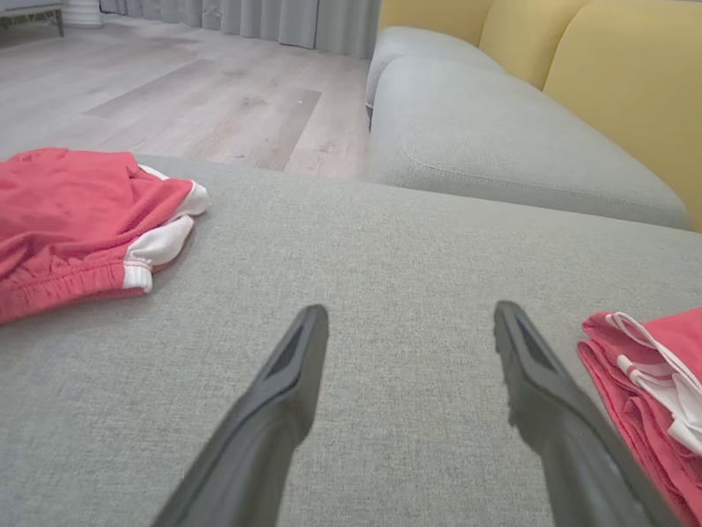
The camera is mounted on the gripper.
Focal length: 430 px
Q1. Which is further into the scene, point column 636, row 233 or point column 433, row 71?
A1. point column 433, row 71

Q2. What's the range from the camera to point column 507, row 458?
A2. 20.2 cm

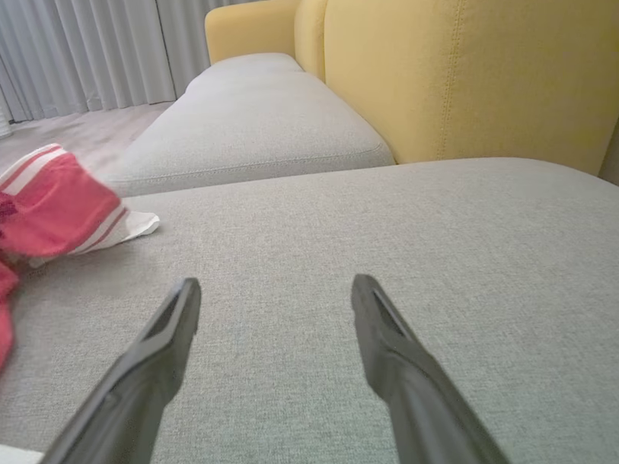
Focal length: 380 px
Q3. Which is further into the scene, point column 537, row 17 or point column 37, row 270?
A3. point column 537, row 17

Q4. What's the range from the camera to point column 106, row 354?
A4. 21.2 cm

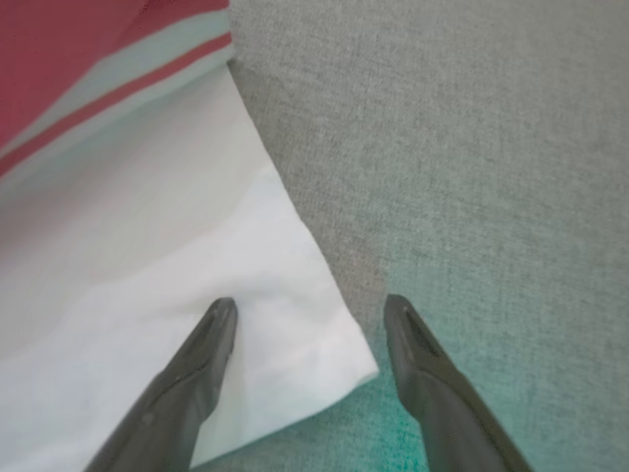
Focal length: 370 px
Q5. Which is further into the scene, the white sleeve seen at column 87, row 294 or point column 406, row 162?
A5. point column 406, row 162

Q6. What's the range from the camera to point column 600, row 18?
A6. 19.6 cm

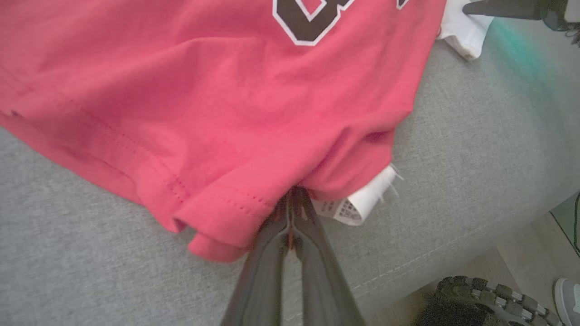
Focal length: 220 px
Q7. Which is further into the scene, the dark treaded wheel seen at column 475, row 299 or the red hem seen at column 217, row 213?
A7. the dark treaded wheel

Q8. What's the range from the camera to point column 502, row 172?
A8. 18.9 cm

